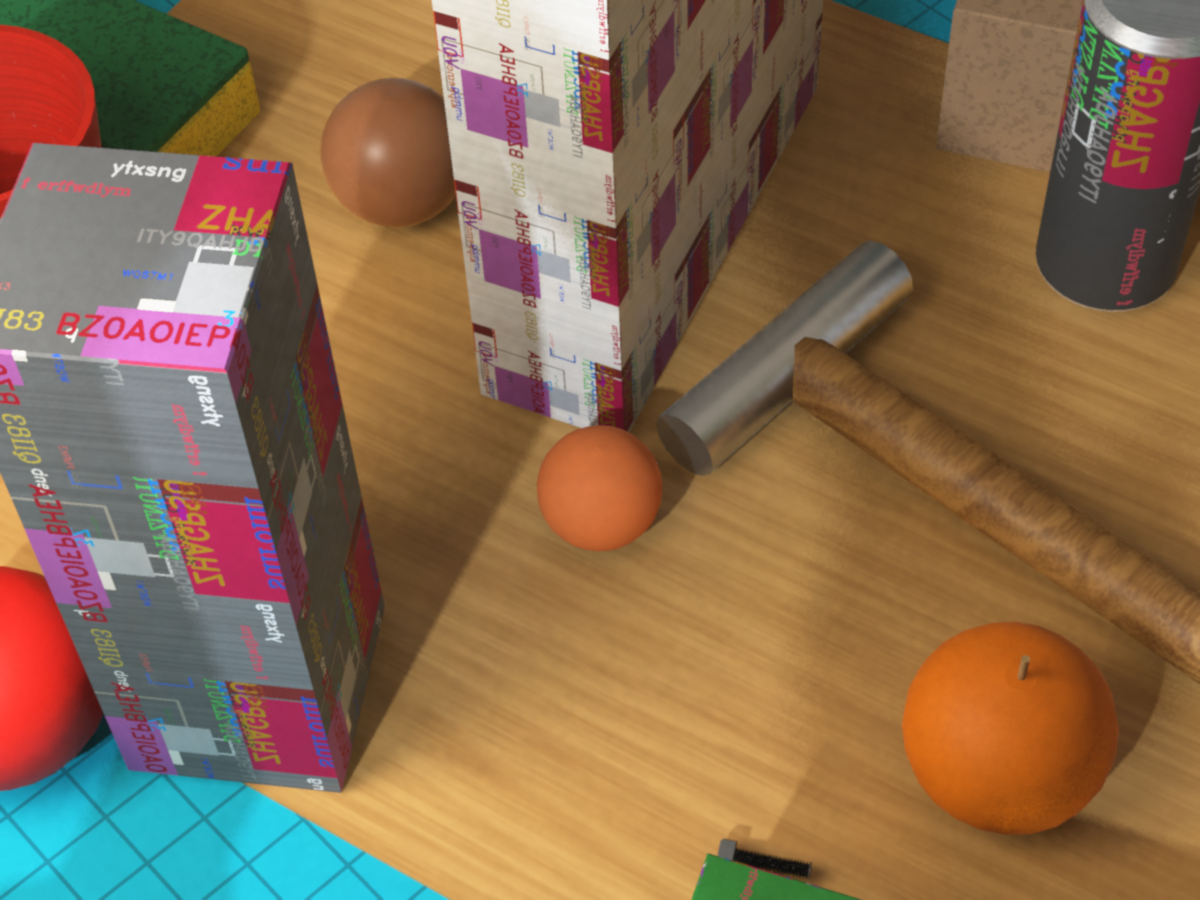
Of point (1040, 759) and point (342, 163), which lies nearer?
point (1040, 759)

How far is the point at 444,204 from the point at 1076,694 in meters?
0.317

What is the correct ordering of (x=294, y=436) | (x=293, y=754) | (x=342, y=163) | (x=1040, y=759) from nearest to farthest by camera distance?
(x=294, y=436)
(x=1040, y=759)
(x=293, y=754)
(x=342, y=163)

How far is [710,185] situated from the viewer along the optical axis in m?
0.767

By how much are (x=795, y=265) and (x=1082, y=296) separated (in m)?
0.108

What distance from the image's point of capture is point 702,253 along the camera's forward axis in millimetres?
787

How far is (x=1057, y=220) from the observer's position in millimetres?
776

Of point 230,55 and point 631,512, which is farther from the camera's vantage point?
point 230,55

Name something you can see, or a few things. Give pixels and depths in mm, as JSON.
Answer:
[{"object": "ball", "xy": [599, 488], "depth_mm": 708}]

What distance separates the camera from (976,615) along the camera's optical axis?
0.719 meters

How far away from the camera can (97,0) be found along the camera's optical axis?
869mm

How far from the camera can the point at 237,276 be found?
53.4cm

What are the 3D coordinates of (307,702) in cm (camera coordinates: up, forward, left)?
(-7.6, 64.1, 8.8)

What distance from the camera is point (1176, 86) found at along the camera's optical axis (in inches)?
27.64

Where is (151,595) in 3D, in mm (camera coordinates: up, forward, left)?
(-41, 604, 126)

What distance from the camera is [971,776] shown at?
2.077 feet

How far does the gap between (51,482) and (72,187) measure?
78 mm

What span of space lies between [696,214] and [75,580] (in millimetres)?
270
